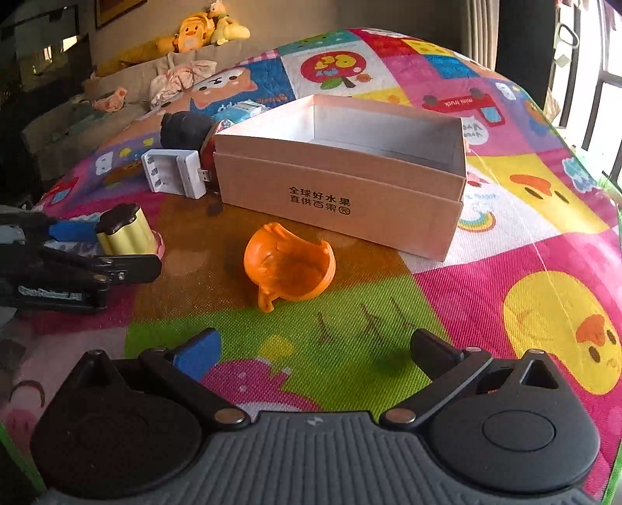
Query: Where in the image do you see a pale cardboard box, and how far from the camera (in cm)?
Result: 350,201, 19.9cm
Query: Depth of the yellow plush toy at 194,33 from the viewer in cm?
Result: ~112.9cm
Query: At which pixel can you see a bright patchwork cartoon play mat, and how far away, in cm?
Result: 505,241, 21.2cm
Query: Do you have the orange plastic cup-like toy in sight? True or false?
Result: true
